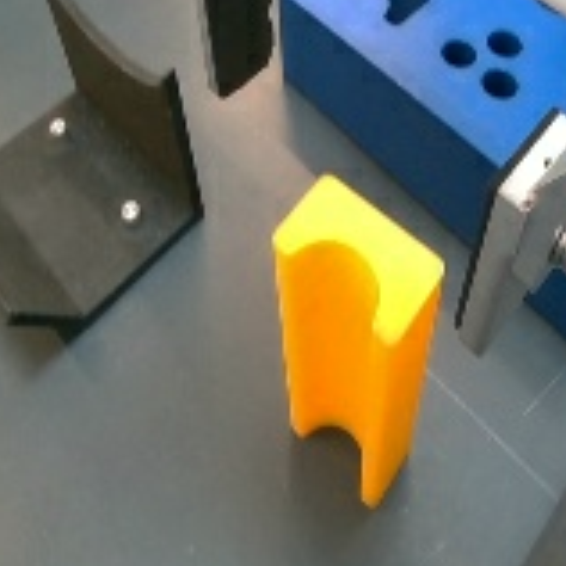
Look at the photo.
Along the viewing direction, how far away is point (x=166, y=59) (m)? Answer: I'd estimate 0.388 metres.
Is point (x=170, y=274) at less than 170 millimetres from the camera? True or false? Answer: false
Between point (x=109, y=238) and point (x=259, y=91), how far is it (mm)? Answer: Approximately 123 millimetres.
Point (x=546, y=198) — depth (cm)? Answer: Somewhere near 9.9 centimetres.
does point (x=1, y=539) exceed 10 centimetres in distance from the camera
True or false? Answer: true
